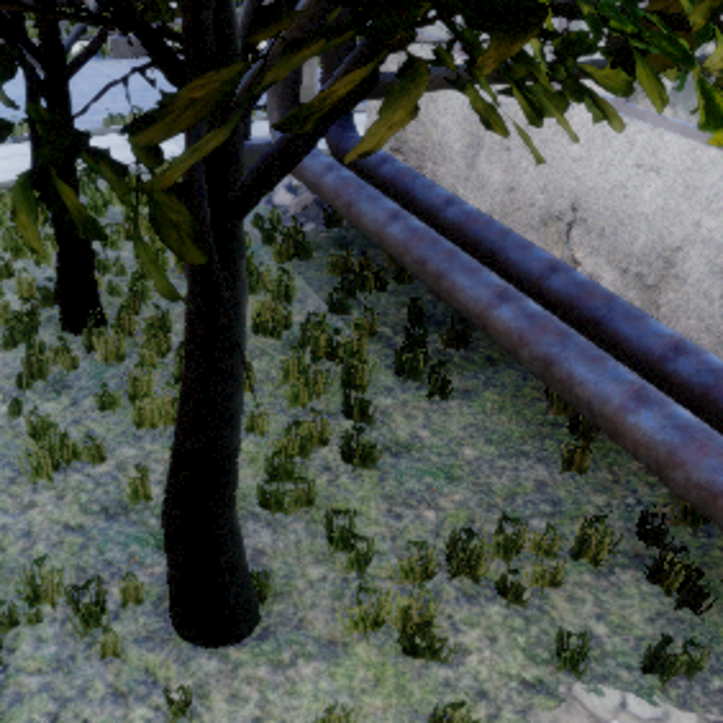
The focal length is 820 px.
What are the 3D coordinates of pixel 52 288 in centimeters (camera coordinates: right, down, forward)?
(-451, -102, 1172)

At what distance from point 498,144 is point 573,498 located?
19.9 ft

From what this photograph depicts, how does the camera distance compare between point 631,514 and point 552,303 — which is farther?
point 552,303

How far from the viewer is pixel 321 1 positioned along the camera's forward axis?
12.4ft

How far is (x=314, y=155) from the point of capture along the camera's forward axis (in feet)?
44.0

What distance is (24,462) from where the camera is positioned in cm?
809

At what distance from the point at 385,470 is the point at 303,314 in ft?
12.0

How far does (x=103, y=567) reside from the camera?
6862mm

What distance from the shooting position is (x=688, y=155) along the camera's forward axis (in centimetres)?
935

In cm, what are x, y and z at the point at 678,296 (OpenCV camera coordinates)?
(346, -65, 970)

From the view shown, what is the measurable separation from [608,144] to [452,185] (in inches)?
141

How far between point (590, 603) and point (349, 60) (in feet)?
16.0

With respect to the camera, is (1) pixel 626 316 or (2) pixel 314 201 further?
(2) pixel 314 201

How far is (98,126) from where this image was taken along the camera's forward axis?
63.3 ft

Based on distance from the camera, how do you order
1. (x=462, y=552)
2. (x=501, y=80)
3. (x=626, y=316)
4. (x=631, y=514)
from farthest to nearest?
(x=626, y=316) > (x=631, y=514) > (x=462, y=552) > (x=501, y=80)

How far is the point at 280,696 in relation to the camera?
5.84m

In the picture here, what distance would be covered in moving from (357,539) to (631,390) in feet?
9.07

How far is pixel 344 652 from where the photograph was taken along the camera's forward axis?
626 cm

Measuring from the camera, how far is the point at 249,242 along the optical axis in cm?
1331

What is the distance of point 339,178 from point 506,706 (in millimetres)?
8504

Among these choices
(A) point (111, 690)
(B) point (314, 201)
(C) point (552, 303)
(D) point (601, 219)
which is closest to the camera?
(A) point (111, 690)

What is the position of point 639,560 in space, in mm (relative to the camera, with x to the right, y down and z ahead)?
(2461, 1821, 7480)

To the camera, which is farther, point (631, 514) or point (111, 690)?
point (631, 514)
